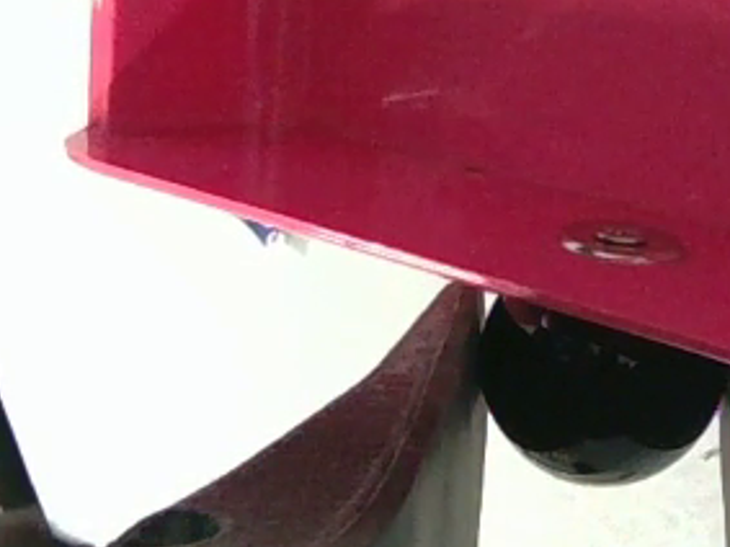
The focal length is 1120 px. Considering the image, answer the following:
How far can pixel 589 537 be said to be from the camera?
0.252 meters

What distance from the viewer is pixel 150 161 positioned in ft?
0.525

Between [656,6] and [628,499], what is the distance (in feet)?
0.434

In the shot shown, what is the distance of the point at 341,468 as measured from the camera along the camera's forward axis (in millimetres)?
90

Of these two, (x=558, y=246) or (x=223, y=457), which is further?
(x=223, y=457)

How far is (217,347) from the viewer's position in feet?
1.069

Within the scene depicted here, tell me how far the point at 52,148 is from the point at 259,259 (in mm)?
91

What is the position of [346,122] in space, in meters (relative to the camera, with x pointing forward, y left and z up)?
(0.180, 0.002, 0.024)

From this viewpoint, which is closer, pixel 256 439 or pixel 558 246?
pixel 558 246

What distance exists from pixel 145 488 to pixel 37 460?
0.175 feet

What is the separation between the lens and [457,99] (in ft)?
0.545

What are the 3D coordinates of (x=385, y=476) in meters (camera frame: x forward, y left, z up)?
(0.088, -0.002, -0.015)

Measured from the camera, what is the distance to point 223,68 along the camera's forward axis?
0.185 meters

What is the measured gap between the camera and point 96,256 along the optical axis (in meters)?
0.356

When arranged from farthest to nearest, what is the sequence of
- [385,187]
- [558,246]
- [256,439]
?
1. [256,439]
2. [385,187]
3. [558,246]

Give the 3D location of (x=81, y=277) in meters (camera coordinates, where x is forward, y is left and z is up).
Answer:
(0.363, 0.082, 0.000)

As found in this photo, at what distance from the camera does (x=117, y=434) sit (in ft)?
1.187

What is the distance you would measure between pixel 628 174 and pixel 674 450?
4.0 cm

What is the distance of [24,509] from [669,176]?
31.3 cm

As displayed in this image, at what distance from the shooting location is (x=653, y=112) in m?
0.147

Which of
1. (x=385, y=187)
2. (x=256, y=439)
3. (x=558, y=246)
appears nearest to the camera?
(x=558, y=246)

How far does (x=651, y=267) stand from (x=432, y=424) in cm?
4.2
